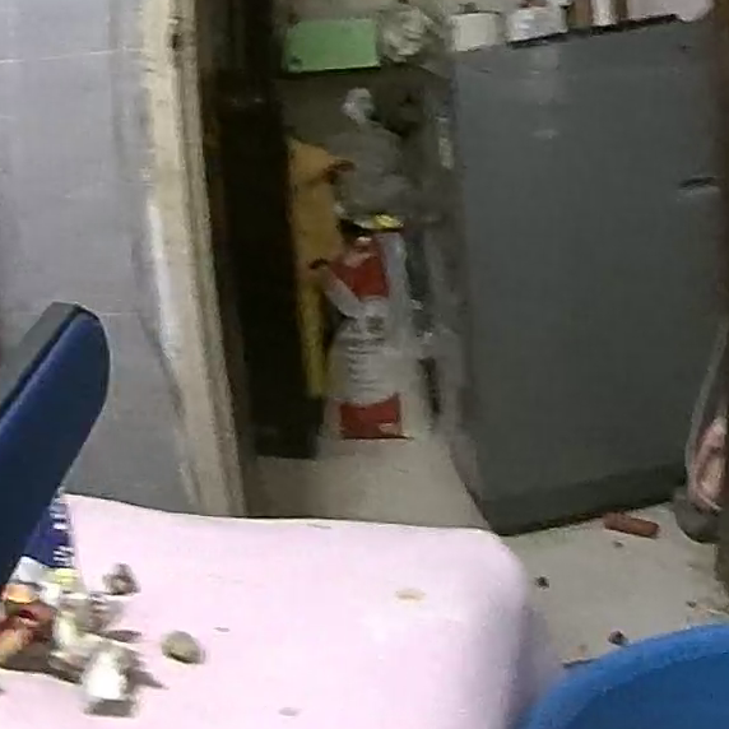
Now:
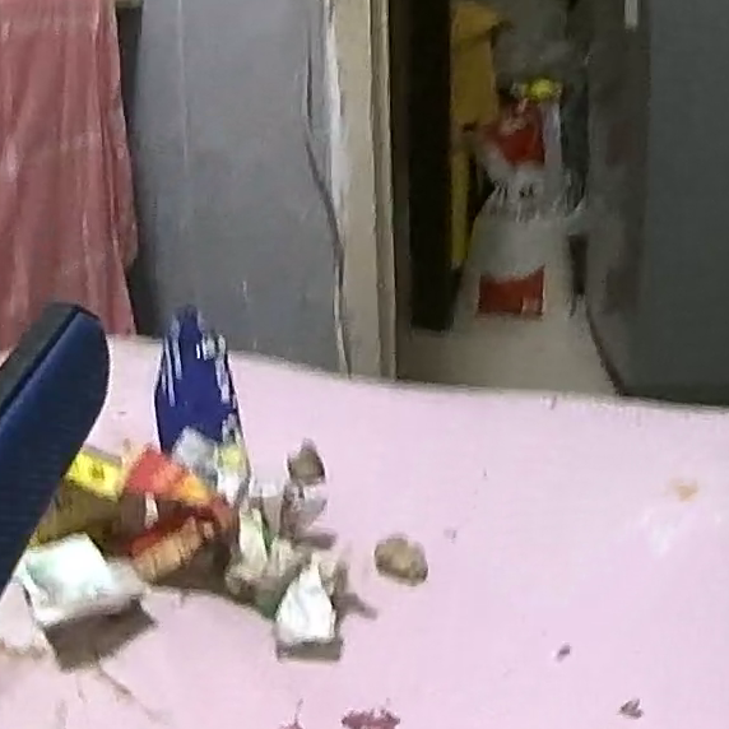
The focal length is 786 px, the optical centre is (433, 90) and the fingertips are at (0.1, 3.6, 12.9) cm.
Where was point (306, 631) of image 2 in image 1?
[102, 695]
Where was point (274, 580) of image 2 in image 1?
[82, 660]
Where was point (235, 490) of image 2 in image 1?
[56, 599]
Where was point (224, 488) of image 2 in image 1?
[48, 598]
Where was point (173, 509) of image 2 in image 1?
[15, 610]
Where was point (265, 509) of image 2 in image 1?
[77, 612]
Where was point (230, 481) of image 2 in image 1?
[53, 592]
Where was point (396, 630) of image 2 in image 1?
[175, 696]
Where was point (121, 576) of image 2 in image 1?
out of view
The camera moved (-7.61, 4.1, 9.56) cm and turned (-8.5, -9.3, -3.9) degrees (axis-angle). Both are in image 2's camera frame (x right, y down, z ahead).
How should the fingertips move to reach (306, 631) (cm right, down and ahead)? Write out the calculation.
In image 1: (102, 695)
Lens distortion: too large to triangulate
Estimated depth ≈ 20.8 cm
Right of the camera ≈ -4.1 cm
Down from the camera ≈ 17.6 cm
From the fingertips = (right, down, depth) − fingertips = (-4.1, 17.6, 20.8) − (0.1, 3.6, 12.9) = (-4.2, 14.0, 7.9) cm
Between the fingers? no
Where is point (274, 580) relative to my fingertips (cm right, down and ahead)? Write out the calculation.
In image 1: (82, 660)
Lens distortion: too large to triangulate
Estimated depth ≈ 22.7 cm
Right of the camera ≈ -5.4 cm
Down from the camera ≈ 16.8 cm
From the fingertips = (right, down, depth) − fingertips = (-5.4, 16.8, 22.7) − (0.1, 3.6, 12.9) = (-5.5, 13.2, 9.8) cm
Between the fingers? no
